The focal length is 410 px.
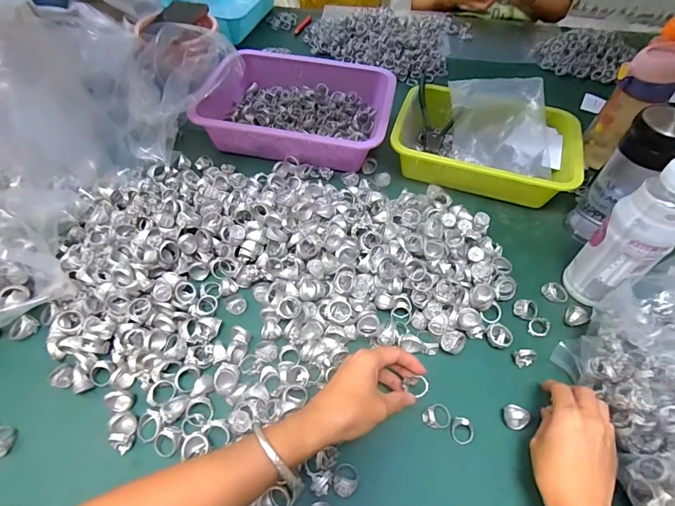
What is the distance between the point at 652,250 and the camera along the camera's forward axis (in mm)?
427

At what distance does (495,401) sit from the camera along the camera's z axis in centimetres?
42.9

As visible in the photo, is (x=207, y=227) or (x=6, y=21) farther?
(x=6, y=21)

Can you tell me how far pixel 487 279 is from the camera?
0.491 metres

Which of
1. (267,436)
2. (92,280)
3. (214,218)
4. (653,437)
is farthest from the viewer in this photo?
(214,218)

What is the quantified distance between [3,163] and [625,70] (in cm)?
87.1

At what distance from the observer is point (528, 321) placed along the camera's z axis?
49.4cm

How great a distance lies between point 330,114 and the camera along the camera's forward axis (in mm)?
678

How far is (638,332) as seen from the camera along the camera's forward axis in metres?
0.413

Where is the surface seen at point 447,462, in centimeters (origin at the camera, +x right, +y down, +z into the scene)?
(10.5, 20.3, 39.4)

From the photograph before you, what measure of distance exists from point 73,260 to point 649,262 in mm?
667

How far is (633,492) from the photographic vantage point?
368mm

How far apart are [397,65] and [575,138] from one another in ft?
1.221

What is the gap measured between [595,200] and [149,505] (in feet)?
1.923

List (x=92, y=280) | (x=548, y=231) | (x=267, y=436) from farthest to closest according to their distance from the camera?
(x=548, y=231)
(x=92, y=280)
(x=267, y=436)

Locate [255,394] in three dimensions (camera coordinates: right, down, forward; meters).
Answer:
(-0.084, 0.144, 0.411)

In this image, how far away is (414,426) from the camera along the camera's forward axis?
16.17 inches

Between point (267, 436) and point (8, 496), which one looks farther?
point (8, 496)

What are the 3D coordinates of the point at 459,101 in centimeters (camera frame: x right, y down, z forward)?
(19.4, -24.1, 65.2)

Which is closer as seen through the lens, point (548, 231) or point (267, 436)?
point (267, 436)

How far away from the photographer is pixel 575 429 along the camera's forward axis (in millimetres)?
351

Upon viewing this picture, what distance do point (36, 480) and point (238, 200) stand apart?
14.74 inches

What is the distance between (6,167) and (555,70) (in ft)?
3.286
